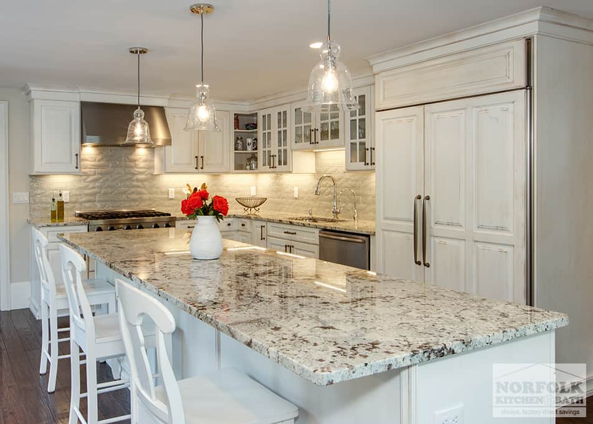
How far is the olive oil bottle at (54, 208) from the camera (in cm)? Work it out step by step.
Endpoints: (53, 194), (53, 222)
Actual size ≈ 29.7 cm
Size in the image = 222 - 194 = 28 px
Focal length ≈ 520 px
Distance = focal length · actual size / size in the image = 520 · 29.7 / 28 = 551.6 cm
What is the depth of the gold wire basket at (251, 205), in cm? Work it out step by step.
Endpoints: (235, 199), (267, 199)
Actual size ≈ 39.3 cm
Size in the image = 267 - 235 = 32 px
Distance = focal length · actual size / size in the image = 520 · 39.3 / 32 = 638.6 cm
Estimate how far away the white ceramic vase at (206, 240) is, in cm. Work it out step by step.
Endpoints: (206, 216), (206, 259)
Actual size ≈ 22.6 cm
Size in the image = 259 - 216 = 43 px
Distance = focal length · actual size / size in the image = 520 · 22.6 / 43 = 273.3 cm
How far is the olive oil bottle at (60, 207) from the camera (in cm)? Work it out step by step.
Endpoints: (60, 191), (60, 222)
Actual size ≈ 32.4 cm
Size in the image = 222 - 191 = 31 px
Distance = focal length · actual size / size in the image = 520 · 32.4 / 31 = 543.5 cm
